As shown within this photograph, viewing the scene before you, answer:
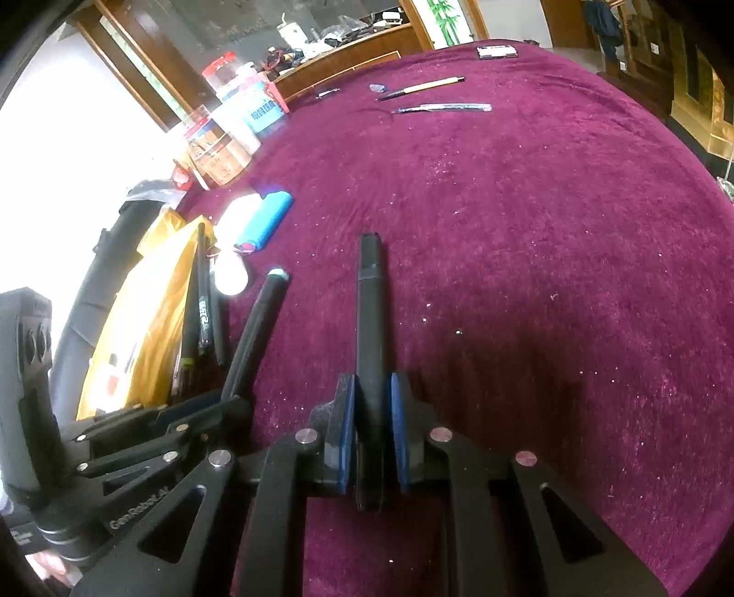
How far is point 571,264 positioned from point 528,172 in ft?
0.28

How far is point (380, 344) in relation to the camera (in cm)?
13.5

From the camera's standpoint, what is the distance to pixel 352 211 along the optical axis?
0.703ft

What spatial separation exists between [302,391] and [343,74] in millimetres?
1297

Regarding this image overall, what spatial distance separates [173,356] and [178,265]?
0.294ft

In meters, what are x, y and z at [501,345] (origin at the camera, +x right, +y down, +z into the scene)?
(0.060, 0.016, 0.117)

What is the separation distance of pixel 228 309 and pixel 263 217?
3.69 inches

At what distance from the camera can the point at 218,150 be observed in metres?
0.37

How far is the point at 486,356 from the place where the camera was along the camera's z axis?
0.385ft

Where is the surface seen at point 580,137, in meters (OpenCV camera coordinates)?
(0.181, -0.148, 0.155)

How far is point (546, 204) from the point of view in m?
0.14

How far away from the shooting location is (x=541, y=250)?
129mm

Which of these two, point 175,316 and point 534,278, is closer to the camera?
point 534,278

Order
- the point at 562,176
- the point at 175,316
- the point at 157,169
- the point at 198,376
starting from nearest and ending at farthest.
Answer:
the point at 562,176 → the point at 198,376 → the point at 175,316 → the point at 157,169

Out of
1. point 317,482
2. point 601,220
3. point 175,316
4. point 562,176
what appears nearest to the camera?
point 317,482

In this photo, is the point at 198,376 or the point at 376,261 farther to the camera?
the point at 198,376

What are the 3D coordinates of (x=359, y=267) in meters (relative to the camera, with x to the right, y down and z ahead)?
(-0.005, -0.025, 0.163)

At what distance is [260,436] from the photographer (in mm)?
144

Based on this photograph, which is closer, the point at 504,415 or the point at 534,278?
the point at 504,415

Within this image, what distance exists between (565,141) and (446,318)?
19.3cm

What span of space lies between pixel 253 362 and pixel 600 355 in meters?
0.19

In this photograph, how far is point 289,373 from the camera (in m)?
0.16

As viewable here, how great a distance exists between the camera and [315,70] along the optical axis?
874 millimetres
